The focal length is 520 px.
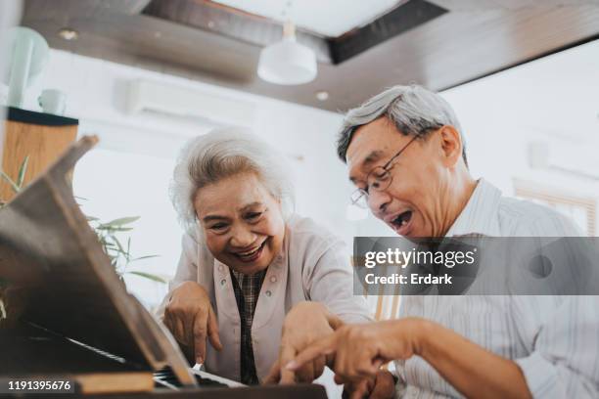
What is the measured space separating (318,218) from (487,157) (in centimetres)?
186

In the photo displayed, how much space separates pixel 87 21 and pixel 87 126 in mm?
1019

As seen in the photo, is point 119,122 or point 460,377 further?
point 119,122

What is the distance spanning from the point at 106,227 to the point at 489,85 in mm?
4250

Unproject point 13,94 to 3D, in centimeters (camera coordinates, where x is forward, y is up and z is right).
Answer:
(168, 34, -94)

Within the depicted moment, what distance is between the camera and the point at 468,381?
30.0 inches

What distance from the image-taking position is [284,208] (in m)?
1.45

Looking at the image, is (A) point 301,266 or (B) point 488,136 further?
(B) point 488,136

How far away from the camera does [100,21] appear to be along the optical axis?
3803mm

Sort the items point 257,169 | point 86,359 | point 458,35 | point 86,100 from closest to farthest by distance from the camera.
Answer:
point 86,359, point 257,169, point 458,35, point 86,100

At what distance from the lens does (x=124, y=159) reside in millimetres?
4664

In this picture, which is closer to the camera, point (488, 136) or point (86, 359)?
point (86, 359)

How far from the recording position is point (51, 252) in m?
0.62

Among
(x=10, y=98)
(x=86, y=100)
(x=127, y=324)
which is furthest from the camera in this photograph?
(x=86, y=100)

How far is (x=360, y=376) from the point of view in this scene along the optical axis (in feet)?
2.55

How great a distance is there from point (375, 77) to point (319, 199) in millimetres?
1637

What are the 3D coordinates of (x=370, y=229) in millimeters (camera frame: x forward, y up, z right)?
(5684, -329, 782)

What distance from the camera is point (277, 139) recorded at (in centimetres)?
549

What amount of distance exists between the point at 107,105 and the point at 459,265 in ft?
13.9

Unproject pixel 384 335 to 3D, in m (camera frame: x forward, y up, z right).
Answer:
(0.76, -0.20, 0.13)

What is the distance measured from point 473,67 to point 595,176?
2.38 meters

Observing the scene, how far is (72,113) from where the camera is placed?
4438mm

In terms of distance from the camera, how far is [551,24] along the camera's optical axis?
11.7 feet
